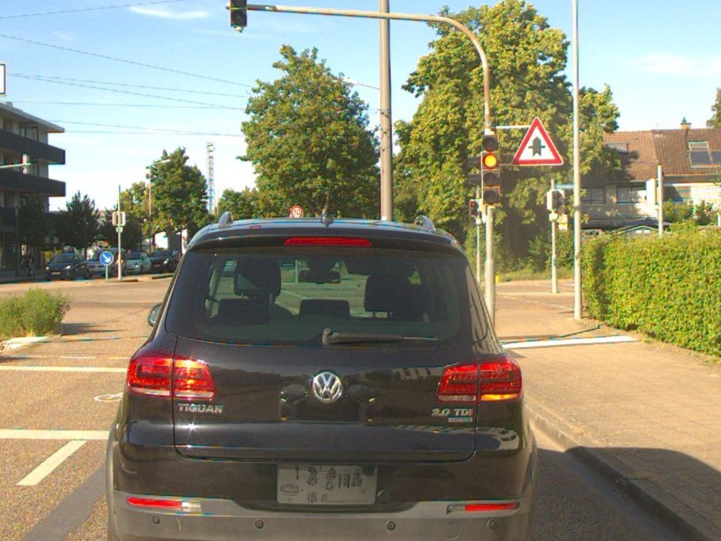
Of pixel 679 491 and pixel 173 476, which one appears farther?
pixel 679 491

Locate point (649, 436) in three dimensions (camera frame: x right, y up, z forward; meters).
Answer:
(2.26, -1.23, 9.53)

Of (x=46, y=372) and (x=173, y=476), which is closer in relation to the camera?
(x=173, y=476)

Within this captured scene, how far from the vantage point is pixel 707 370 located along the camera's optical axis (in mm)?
14259

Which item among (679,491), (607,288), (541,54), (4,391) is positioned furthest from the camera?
(541,54)

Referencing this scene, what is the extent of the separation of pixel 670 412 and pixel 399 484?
21.8 feet

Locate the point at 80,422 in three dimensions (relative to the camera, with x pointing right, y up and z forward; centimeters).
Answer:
(-251, -130, 1089)

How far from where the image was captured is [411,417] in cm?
469

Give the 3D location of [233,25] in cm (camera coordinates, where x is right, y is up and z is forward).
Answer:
(-202, 372, 1917)

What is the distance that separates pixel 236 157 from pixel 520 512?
65820 mm

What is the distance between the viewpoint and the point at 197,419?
15.3 ft

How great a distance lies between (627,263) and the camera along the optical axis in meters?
20.3

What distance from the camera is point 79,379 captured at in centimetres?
1433

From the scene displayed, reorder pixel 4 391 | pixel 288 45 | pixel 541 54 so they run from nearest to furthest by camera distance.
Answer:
pixel 4 391 < pixel 541 54 < pixel 288 45

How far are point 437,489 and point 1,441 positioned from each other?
6005mm

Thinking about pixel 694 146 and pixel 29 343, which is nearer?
pixel 29 343

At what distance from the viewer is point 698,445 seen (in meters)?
9.00

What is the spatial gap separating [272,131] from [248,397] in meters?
64.6

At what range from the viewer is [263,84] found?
225 feet

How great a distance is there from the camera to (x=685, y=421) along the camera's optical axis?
33.7 feet

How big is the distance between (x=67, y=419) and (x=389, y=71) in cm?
4173

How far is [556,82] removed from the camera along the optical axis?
50919 millimetres

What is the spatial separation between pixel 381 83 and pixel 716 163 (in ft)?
95.1
